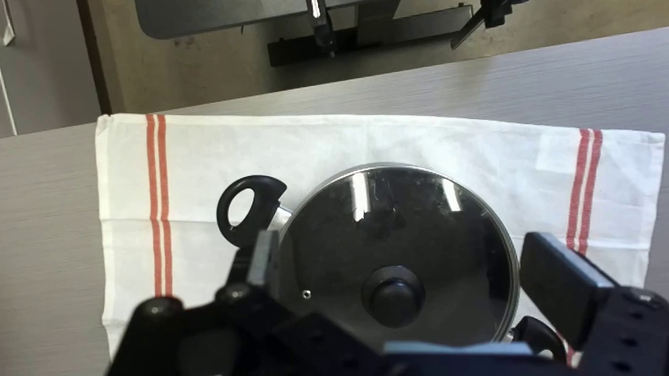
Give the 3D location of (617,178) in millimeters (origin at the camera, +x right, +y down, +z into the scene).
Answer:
(326, -11, 526)

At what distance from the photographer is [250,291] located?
114mm

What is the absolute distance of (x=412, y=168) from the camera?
0.436 meters

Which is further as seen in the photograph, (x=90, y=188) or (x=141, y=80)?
(x=141, y=80)

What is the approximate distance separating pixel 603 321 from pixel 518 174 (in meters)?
0.462

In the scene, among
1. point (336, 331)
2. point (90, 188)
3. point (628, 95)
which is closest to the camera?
point (336, 331)

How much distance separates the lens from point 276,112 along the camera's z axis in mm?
548

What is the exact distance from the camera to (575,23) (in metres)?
1.308

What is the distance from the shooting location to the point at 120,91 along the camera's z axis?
4.740ft

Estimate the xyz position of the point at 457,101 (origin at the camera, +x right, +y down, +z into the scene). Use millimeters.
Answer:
(144, -101, 528)

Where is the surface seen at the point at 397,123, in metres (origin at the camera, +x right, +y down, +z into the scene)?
(0.075, -0.077, 0.535)

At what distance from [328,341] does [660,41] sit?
57.8 centimetres

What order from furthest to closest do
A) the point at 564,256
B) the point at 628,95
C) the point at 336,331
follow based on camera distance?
the point at 628,95 → the point at 564,256 → the point at 336,331

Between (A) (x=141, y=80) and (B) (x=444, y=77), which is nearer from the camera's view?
(B) (x=444, y=77)

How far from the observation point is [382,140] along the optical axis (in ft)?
1.770

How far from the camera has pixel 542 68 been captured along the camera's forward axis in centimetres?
51.6

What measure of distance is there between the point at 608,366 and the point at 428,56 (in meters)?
1.353

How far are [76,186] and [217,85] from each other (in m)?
0.888

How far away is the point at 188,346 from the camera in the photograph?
102 millimetres

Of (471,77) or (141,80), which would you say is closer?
(471,77)

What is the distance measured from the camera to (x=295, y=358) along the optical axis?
86mm

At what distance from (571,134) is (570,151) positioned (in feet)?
0.066

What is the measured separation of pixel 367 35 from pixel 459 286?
1005 millimetres
